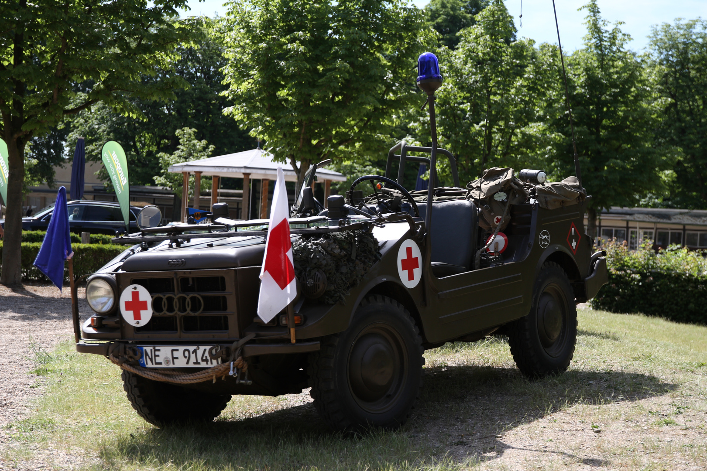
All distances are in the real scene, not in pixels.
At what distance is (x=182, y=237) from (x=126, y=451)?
55.6 inches

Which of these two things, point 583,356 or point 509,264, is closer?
point 509,264

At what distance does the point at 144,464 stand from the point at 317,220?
1809 millimetres

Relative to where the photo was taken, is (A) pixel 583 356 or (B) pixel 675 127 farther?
(B) pixel 675 127

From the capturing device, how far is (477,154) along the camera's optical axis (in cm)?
1461

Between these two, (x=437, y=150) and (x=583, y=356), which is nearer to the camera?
(x=437, y=150)

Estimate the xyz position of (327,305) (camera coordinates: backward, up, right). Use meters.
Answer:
(-3.98, -0.41, -0.15)

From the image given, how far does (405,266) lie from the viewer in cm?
461

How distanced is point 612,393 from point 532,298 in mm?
1029

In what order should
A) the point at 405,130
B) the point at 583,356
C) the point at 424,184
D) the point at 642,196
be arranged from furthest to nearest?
the point at 405,130 > the point at 642,196 > the point at 424,184 > the point at 583,356

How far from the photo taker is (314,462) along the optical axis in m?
3.84

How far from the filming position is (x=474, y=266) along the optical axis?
5773 mm

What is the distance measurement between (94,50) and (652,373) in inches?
433

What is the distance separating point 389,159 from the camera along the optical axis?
261 inches

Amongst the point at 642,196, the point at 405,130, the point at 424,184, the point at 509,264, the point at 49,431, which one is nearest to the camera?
the point at 49,431

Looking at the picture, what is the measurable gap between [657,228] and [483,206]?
35.3 meters

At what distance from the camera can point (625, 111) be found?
22.8 m

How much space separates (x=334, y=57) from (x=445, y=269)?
30.3 feet

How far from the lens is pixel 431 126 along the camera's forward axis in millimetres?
4816

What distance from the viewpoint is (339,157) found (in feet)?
50.9

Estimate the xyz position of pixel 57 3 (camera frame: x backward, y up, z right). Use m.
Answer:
(-12.50, 4.31, -5.51)

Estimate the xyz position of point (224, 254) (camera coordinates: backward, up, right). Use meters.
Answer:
(-3.94, -0.11, -0.76)

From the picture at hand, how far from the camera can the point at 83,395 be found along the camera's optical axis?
19.0 ft
